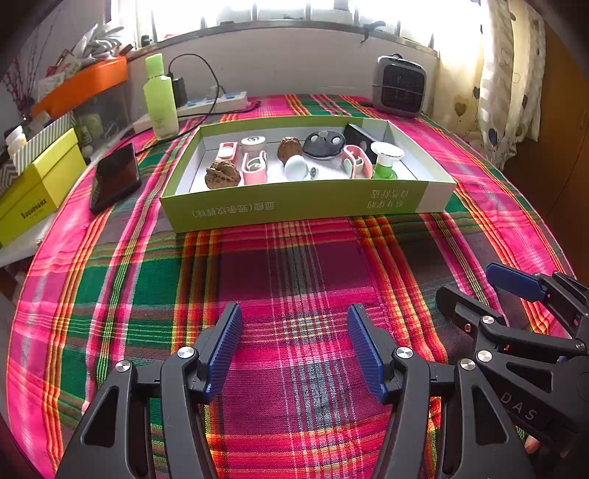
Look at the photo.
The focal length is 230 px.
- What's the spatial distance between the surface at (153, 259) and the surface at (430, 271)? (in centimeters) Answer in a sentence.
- The distance is about 20.5cm.
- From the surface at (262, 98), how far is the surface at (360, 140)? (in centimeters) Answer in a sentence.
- The distance is about 33.7cm.
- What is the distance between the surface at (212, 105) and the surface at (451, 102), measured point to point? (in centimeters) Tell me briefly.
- About 69.1cm apart.
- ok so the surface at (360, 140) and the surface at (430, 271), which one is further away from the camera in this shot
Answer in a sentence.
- That's the surface at (360, 140).
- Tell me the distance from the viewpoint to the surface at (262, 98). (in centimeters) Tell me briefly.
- About 43.4cm.
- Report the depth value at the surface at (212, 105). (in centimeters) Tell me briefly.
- 35.6cm.
